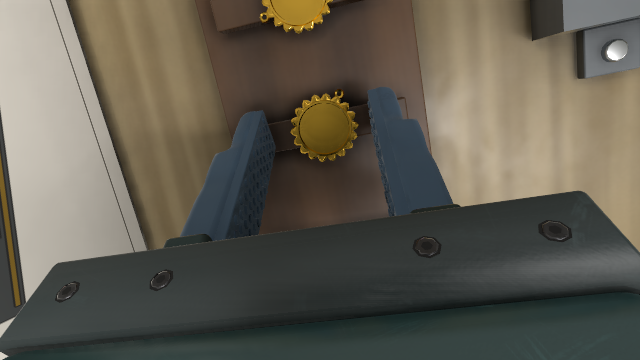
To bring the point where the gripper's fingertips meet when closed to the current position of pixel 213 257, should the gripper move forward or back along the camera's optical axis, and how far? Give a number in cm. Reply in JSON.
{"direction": "back", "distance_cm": 8.2}

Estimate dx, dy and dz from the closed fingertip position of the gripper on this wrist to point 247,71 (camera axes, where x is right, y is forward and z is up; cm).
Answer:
(-3.5, 1.9, 2.7)

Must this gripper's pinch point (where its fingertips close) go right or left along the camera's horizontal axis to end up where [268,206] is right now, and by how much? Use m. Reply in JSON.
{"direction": "left", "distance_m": 0.028}

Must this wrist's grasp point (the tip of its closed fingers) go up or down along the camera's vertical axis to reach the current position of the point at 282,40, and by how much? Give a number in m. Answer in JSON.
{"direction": "up", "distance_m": 0.041}

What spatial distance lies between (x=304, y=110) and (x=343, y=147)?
25mm

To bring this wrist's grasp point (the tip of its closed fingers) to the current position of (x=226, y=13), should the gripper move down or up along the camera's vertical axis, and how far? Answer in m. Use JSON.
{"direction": "up", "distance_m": 0.050}

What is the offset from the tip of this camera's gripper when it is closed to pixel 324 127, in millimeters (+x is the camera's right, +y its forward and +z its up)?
(3, 13, -1)

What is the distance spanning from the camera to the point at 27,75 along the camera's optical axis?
15.8cm

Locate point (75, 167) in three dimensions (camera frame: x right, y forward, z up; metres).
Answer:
(-0.124, 0.173, 0.006)

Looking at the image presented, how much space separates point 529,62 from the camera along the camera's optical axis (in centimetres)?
16.5

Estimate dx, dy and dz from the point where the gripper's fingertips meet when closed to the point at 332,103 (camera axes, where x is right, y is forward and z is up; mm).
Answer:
(6, 8, 9)

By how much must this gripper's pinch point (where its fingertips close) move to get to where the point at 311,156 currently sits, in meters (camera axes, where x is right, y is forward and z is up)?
(-0.004, 0.016, -0.015)

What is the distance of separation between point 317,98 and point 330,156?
28 mm

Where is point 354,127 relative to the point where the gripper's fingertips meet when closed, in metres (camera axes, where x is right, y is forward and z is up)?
(0.017, 0.011, -0.002)

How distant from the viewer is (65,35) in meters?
0.17

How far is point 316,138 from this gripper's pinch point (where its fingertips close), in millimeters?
16

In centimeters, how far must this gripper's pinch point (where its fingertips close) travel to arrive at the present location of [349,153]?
3.2

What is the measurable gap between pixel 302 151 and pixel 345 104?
0.03 metres

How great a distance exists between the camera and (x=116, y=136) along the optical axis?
192mm

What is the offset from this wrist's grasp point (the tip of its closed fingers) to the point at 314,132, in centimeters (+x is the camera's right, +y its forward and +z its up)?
(-0.2, 1.4, -0.4)
